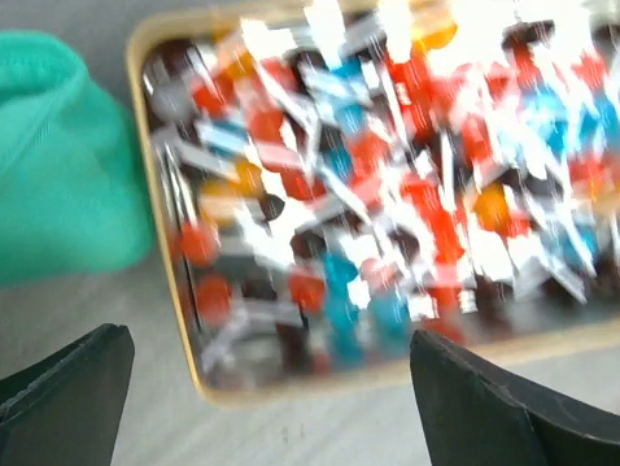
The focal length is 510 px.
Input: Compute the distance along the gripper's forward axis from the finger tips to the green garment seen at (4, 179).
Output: 24 mm
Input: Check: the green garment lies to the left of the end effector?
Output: yes
